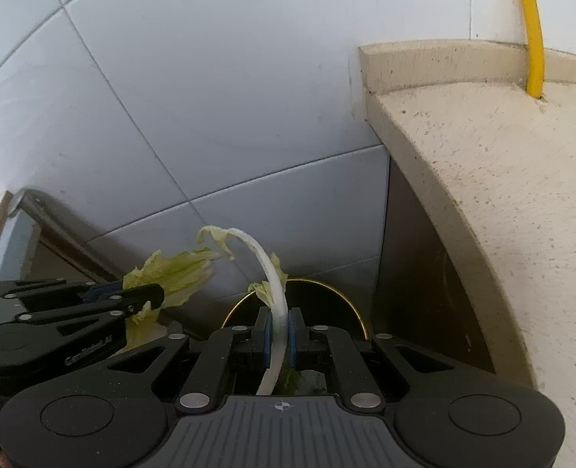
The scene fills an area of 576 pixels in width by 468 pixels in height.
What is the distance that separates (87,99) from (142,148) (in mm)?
75

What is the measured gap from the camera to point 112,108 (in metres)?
0.20

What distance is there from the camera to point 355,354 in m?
0.08

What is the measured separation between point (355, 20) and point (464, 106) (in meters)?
0.11

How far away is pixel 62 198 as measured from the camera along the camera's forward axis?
0.26 metres

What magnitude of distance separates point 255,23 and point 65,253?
324 mm

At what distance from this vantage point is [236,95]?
224 millimetres

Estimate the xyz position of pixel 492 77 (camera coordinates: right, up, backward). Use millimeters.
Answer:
(206, 161, -207)

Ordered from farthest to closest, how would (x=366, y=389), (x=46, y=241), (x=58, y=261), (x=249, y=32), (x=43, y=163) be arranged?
(x=58, y=261) → (x=46, y=241) → (x=43, y=163) → (x=249, y=32) → (x=366, y=389)

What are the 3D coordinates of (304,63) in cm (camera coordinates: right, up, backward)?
(1.4, 14.1, -21.0)

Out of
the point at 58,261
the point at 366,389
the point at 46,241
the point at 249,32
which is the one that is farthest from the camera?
the point at 58,261

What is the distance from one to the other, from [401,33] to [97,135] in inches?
11.23

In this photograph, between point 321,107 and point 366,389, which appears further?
point 321,107

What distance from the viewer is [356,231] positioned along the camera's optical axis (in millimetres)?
412

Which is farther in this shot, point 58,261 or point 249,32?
point 58,261

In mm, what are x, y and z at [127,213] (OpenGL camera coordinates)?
(-187, 26, -303)

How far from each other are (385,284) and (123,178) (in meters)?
0.45

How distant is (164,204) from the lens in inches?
12.03

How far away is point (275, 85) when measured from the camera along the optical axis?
223 mm

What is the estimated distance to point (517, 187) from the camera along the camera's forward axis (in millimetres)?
143

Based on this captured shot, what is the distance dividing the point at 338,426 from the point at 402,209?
29.1 centimetres

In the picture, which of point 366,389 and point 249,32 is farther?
point 249,32

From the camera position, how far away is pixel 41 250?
249mm
